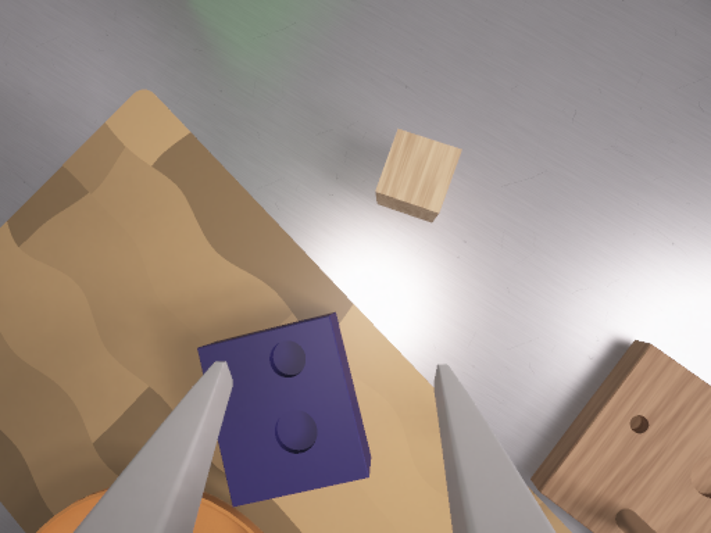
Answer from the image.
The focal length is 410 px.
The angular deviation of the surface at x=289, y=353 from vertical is 90 degrees.
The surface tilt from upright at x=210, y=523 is 90 degrees.
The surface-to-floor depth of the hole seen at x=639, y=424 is 0.6 centimetres.
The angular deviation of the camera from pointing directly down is 5 degrees.
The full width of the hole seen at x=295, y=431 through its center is 2.0 centimetres.
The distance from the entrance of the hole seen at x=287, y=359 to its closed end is 0.6 centimetres.
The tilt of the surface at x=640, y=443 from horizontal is 0 degrees.
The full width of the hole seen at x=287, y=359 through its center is 1.7 centimetres.
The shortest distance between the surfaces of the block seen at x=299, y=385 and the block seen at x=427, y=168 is 6.0 centimetres.
